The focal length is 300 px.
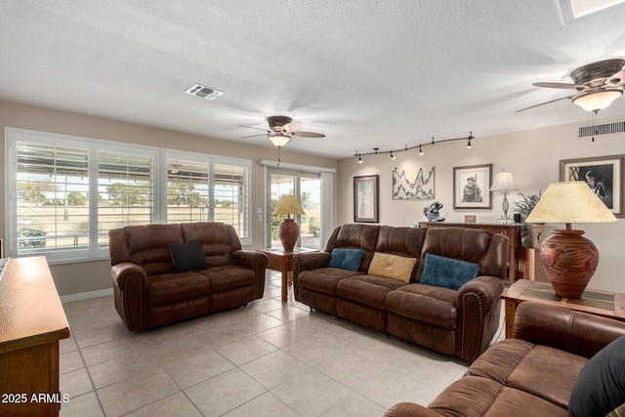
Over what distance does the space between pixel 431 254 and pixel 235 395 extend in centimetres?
229

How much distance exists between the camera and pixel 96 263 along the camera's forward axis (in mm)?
4188

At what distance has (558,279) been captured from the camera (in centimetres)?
210

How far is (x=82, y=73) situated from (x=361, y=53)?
2566 millimetres

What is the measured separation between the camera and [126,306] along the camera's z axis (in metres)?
2.93

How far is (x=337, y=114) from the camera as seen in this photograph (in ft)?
13.3

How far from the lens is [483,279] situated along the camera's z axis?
264 cm

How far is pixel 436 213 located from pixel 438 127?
162 centimetres

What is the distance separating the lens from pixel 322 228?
24.7ft

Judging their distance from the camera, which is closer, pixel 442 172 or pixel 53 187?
pixel 53 187

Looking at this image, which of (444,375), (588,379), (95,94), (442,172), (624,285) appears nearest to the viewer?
(588,379)

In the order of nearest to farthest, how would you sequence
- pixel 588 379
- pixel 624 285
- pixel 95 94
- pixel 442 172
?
pixel 588 379 → pixel 95 94 → pixel 624 285 → pixel 442 172

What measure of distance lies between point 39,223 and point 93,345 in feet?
6.41

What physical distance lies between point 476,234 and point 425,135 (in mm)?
2695

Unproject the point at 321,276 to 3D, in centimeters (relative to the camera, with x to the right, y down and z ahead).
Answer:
(11, 79, 350)

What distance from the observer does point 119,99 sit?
3465 millimetres

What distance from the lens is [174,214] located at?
4863 mm

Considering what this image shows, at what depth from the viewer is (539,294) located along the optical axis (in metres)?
2.20

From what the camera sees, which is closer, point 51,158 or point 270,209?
point 51,158

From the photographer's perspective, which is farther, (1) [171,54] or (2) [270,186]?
(2) [270,186]

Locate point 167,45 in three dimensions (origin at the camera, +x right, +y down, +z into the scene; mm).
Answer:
(-1113, -1252, 2324)

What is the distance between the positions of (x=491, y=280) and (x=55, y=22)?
3.85 m

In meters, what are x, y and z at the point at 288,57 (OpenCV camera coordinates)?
(-0.20, -1.25, 2.50)
